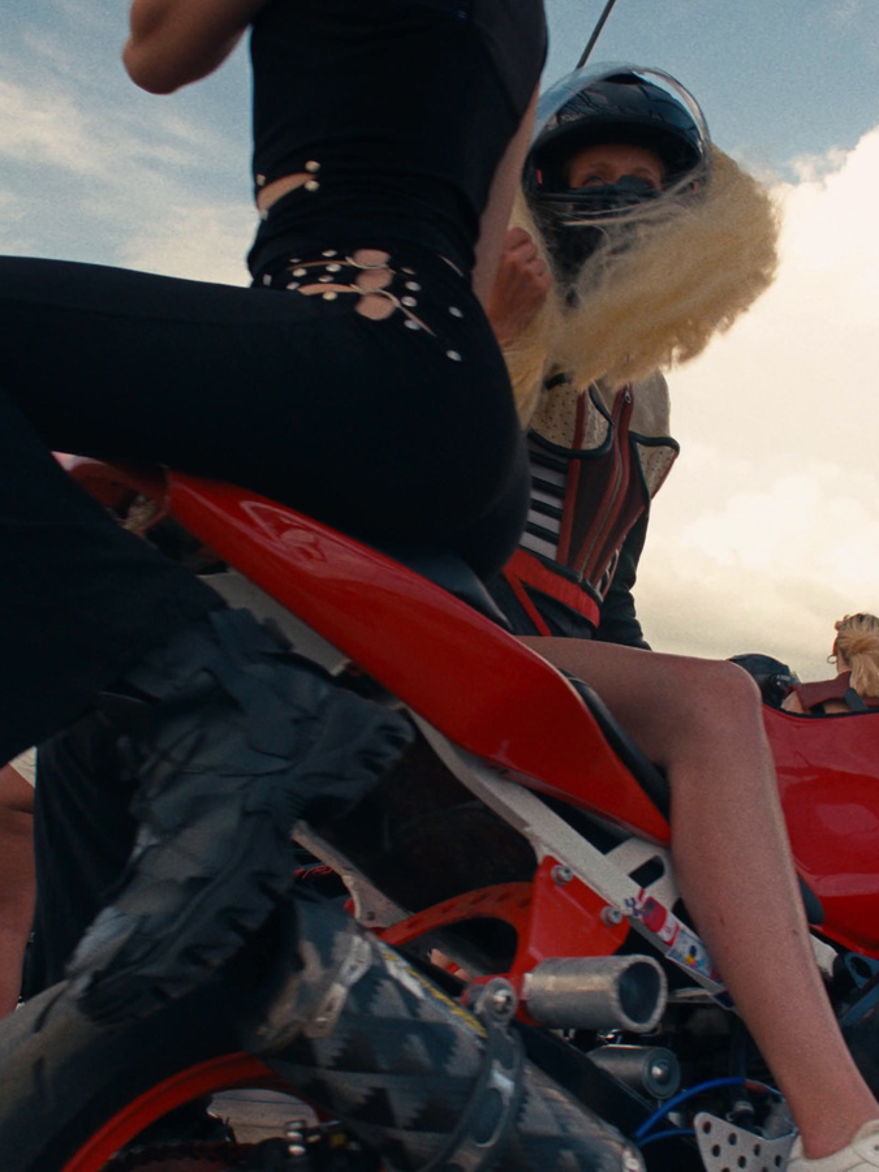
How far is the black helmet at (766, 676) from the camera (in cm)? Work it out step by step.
Edge pixels: (738, 654), (782, 707)
Real size: about 19.7 cm
Size in the image = sqrt((782 - 738)^2 + (707 - 654)^2) = 69 px
Focal length: about 1350 px
Distance = focal length * real size / size in the image = 1350 * 19.7 / 69 = 385.4 cm
